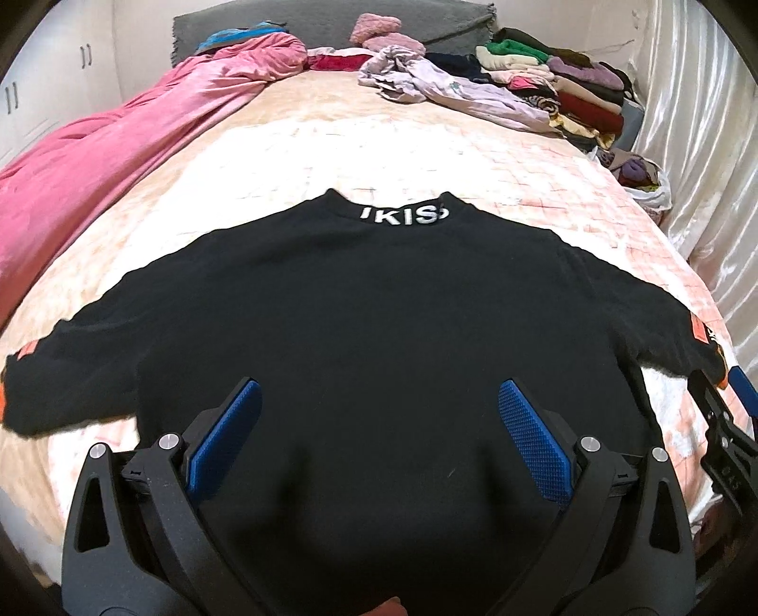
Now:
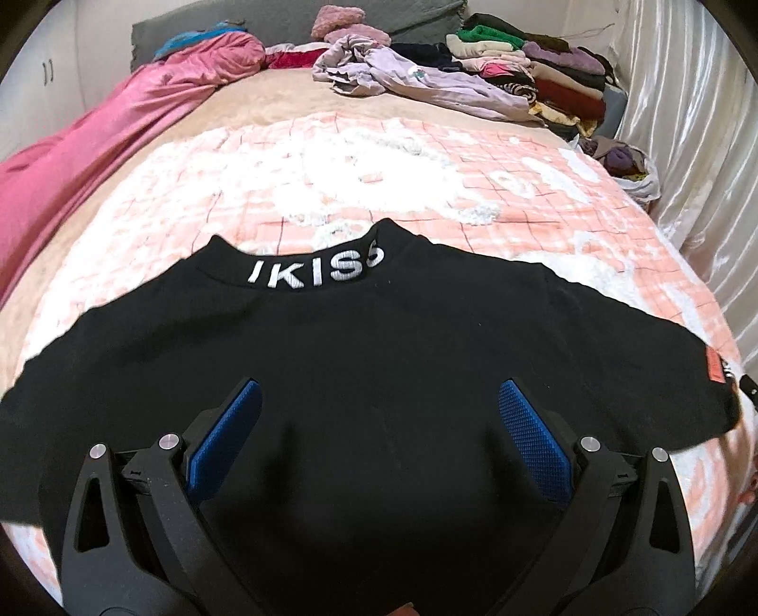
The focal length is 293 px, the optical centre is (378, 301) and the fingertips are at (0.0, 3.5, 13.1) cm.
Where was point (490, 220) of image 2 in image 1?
[515, 202]
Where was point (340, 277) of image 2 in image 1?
[423, 221]
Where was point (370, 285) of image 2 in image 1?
[440, 230]
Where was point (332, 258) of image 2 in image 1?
[418, 209]
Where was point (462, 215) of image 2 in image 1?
[496, 197]
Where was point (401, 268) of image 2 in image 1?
[459, 222]
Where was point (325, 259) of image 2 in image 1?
[413, 209]
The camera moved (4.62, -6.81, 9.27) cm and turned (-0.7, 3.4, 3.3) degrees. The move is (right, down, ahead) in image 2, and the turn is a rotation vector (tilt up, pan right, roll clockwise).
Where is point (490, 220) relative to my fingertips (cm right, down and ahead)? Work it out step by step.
Same point in image 1: (515, 202)
Lens distortion: too large to triangulate
Estimated depth ≈ 26.6 cm
Right of the camera ≈ 11.0 cm
Down from the camera ≈ -8.0 cm
From the fingertips = (right, down, depth) − fingertips = (11.0, -8.0, 26.6) − (0.0, 3.5, 13.1) = (11.0, -11.5, 13.5) cm
Between the fingers? no
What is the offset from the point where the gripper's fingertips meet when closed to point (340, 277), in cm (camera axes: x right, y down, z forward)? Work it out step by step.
Same point in image 1: (423, 221)
Lens distortion: small
Corrected for the turn = (423, 221) rotated by (0.7, -3.4, -3.3) degrees = (401, 216)
Shift in x = 401 − 340 = 61 px
Pixels from centre = 401 − 378 = 23 px
Depth = (focal length × move right − pixels from centre × move ahead) / shift = (293 × 4.62 − 23 × 9.27) / 61 = (1353.66 − 213.21) / 61 = 1140.45 / 61 = 18.7 cm
Right of the camera = (x − centre x) × depth / focal length = (340 − 378) × 18.7 / 293 = -2.4 cm
Down from the camera = (y − centre y) × depth / focal length = (277 − 301) × 18.7 / 293 = -1.5 cm
From the fingertips = (right, down, depth) − fingertips = (-2.4, -1.5, 18.7) − (0.0, 3.5, 13.1) = (-2.4, -5.0, 5.6) cm
Between the fingers? no
